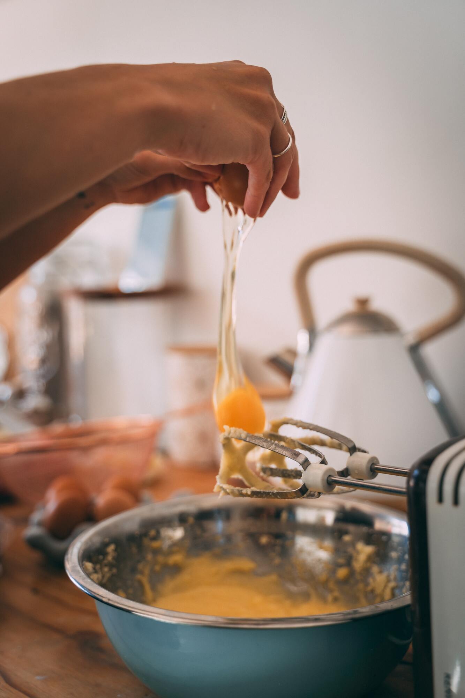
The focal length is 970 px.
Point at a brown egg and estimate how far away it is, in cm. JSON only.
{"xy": [65, 511], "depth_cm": 106.9}
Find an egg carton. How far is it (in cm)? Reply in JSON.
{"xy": [54, 543], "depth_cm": 103.9}
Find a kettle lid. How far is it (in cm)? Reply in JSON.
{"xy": [362, 320], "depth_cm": 111.0}
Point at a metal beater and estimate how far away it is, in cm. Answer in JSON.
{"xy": [306, 469], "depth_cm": 71.7}
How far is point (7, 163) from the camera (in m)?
0.653
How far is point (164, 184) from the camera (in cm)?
98.4
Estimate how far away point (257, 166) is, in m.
0.809
